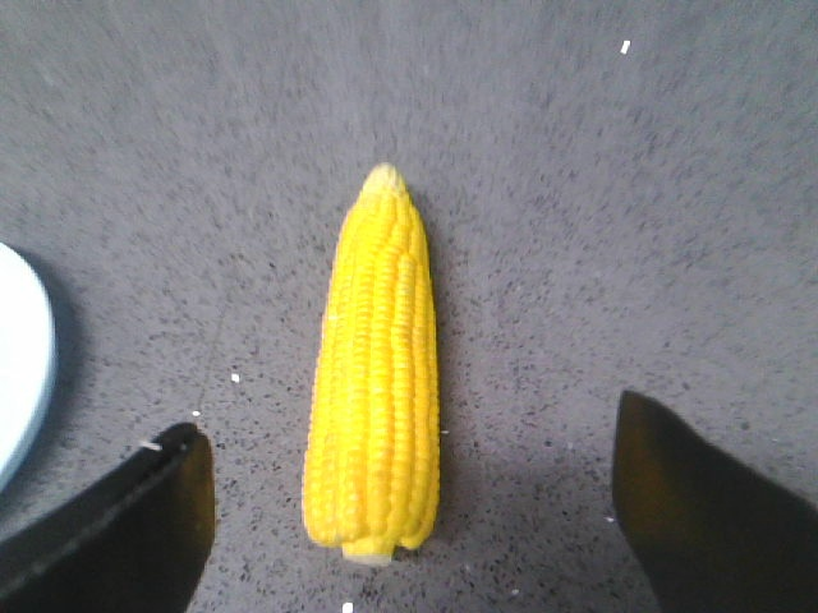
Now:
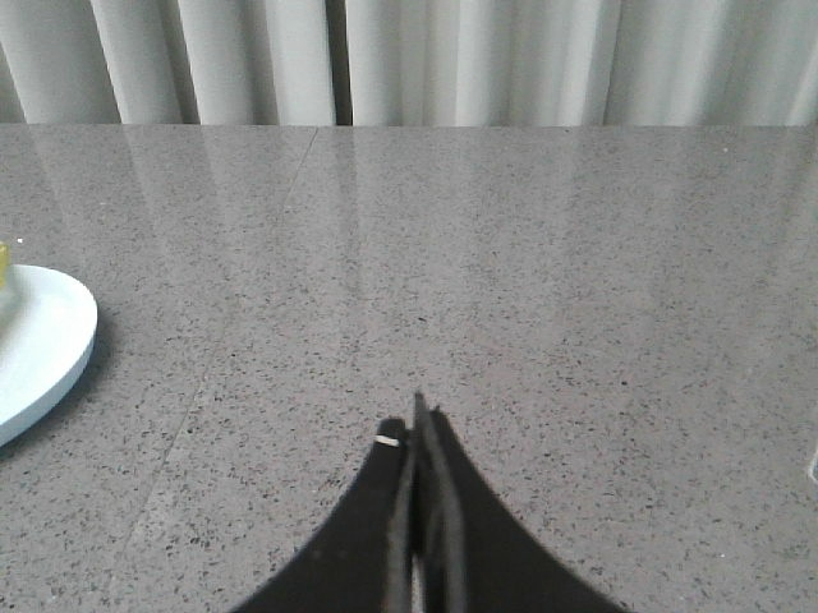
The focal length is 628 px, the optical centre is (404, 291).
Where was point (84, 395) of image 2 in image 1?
[57, 435]
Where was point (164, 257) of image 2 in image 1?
[133, 183]
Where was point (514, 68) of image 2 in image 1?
out of view
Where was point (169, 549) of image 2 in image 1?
out of view
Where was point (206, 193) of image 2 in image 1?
[179, 55]
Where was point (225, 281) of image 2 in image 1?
[216, 230]
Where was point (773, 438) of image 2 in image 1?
out of view
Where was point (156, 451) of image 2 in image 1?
hidden
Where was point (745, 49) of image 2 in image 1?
out of view
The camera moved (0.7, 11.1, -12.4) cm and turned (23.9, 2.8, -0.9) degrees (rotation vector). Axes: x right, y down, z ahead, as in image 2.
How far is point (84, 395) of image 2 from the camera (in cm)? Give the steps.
Same point in image 1: (57, 435)
Lens distortion: small
Without the rotation = (57, 435) rotated by (-23.9, -2.8, 0.9) degrees = (-72, 765)
Shift in y = 765 - 395 = 370 px
Pixels from centre = 765 - 291 = 474 px
Depth = (focal length × move down - pixels from centre × move ahead) / shift = (628 × 11.1 - 474 × (-12.4)) / 370 = (6970.8 - (-5877.6)) / 370 = 12848.4 / 370 = 34.7 cm
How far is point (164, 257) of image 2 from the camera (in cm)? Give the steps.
Same point in image 1: (133, 183)
Lens distortion: small
Without the rotation = (133, 183) rotated by (-23.9, -2.8, 0.9) degrees = (91, 445)
Shift in y = 445 - 257 = 188 px
Pixels from centre = 445 - 291 = 154 px
Depth = (focal length × move down - pixels from centre × move ahead) / shift = (628 × 11.1 - 154 × (-12.4)) / 188 = (6970.8 - (-1909.6)) / 188 = 8880.4 / 188 = 47.2 cm
